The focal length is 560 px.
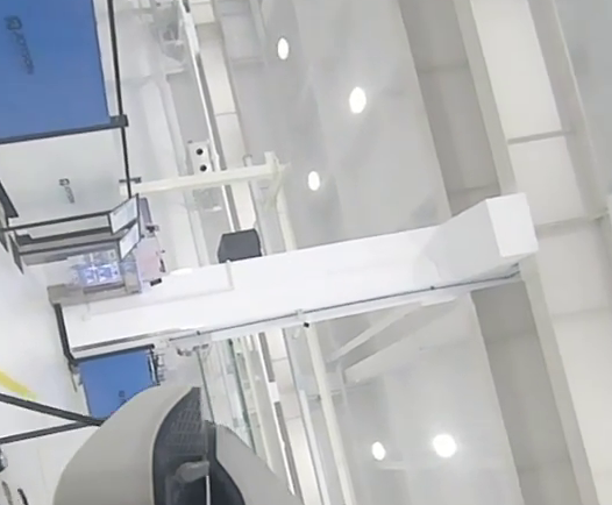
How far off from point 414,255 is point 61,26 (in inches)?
85.91

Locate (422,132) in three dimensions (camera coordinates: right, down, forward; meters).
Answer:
(0.715, -0.710, 4.033)

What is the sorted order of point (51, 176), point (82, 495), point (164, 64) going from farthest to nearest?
point (164, 64), point (51, 176), point (82, 495)

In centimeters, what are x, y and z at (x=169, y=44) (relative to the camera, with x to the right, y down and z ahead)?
(-127.6, -181.3, 545.6)

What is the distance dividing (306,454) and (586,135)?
3361 millimetres

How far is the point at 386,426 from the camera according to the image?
4.553 metres

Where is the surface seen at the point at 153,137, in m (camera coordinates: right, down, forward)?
(-1.403, -1.019, 5.198)

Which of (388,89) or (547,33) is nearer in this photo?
(547,33)

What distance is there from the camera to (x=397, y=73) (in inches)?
167.17

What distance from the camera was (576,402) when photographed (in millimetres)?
2908

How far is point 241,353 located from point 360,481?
1.718 meters

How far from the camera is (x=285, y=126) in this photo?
5.425 metres

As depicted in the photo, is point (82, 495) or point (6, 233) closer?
point (82, 495)

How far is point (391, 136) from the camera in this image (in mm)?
4301

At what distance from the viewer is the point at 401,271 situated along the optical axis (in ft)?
11.241

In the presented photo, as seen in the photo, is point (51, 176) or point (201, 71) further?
point (201, 71)

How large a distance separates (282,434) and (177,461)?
531.2 cm

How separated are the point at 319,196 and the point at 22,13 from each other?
2.927m

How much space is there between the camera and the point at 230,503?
100 millimetres

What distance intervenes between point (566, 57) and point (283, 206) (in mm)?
2551

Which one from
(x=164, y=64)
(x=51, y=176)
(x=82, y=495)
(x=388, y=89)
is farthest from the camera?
(x=164, y=64)

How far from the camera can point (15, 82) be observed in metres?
2.737

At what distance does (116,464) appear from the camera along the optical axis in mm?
95
